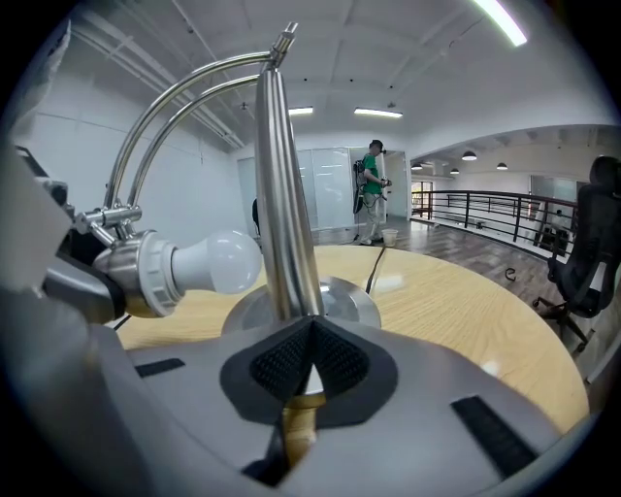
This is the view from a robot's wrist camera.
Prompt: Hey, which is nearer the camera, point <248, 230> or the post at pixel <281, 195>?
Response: The post at pixel <281, 195>.

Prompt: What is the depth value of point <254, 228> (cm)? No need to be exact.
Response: 429cm.

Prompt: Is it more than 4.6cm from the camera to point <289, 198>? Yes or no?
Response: Yes.

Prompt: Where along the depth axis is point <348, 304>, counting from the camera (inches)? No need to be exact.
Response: 5in.

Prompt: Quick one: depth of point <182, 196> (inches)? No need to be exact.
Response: 78in.

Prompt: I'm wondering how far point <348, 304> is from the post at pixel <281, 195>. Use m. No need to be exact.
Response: 0.11m.

